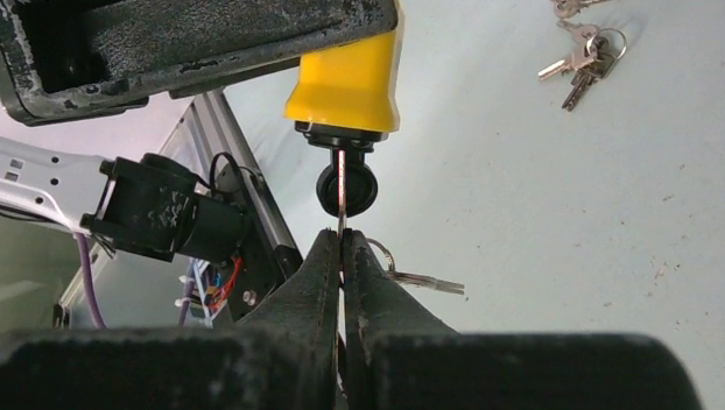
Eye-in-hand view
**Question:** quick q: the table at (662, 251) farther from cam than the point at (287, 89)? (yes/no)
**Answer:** no

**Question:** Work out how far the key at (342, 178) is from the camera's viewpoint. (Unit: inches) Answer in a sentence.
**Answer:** Along the camera's viewing axis, the key at (342, 178) is 5.3 in out.

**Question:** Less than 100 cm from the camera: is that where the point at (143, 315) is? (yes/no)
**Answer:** yes

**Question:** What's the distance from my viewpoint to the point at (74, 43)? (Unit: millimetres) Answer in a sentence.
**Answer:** The camera is separated from the point at (74, 43) by 107 mm.

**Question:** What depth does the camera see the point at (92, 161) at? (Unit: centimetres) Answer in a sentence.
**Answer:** The z-distance from the camera to the point at (92, 161) is 40.7 cm.

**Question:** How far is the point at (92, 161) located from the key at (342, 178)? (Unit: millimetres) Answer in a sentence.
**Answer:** Going straight from the point at (92, 161) to the key at (342, 178) covers 352 mm.

